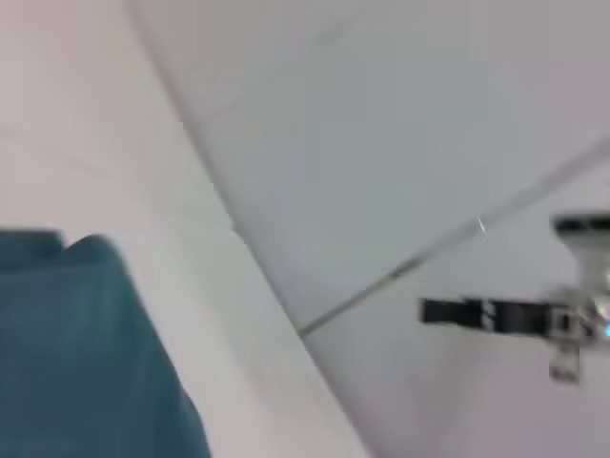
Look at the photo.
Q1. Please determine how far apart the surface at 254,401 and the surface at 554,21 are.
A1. 24.3 inches

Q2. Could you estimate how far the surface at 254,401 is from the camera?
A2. 22.1 inches

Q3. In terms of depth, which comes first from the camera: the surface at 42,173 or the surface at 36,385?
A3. the surface at 36,385

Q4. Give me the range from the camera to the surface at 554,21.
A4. 30.3 inches

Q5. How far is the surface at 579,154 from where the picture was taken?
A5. 29.5 inches

